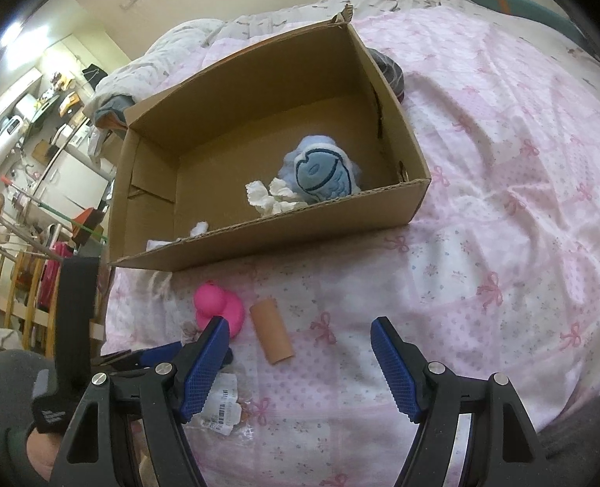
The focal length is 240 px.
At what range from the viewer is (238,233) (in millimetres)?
153

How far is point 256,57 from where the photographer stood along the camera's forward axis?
7.33 inches

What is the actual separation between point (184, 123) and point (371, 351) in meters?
0.322

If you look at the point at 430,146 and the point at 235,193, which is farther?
the point at 235,193

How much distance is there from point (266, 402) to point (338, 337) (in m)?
0.081

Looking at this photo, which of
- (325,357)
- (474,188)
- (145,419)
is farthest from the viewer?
(474,188)

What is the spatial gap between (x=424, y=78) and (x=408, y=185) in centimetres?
27.8

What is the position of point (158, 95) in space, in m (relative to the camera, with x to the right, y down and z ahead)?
(-0.227, -0.245, 0.285)

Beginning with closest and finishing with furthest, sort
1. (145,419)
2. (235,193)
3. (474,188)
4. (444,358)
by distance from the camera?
(145,419), (444,358), (474,188), (235,193)

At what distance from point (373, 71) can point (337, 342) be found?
0.675ft

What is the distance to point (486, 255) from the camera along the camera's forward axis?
13.9 centimetres

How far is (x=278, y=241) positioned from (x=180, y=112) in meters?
0.210

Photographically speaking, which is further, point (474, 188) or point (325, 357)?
point (474, 188)

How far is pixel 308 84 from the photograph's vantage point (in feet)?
0.760

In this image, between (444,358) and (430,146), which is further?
(430,146)

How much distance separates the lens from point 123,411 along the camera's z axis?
52 millimetres

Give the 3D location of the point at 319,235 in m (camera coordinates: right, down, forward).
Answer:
(0.015, -0.006, 0.190)

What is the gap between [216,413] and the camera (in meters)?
0.154

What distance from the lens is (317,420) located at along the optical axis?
0.452 feet

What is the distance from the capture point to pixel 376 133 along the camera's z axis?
227mm

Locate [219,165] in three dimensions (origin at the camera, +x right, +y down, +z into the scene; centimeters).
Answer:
(-10.3, -10.2, 28.8)

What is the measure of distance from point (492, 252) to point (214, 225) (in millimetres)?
277

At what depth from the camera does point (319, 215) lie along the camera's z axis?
0.141 m
